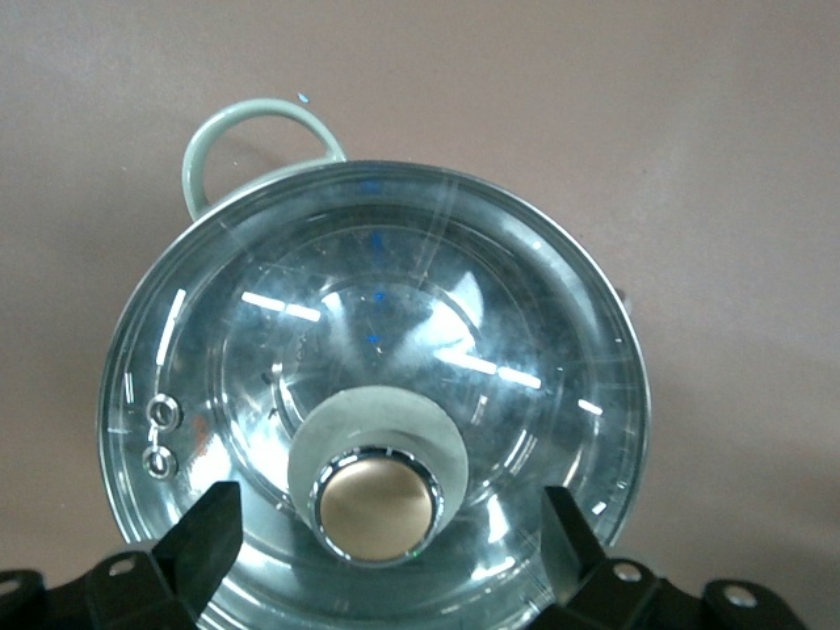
Taken left-right from the claw, the tan knob at (377,504) is located 0.5 cm to the left.
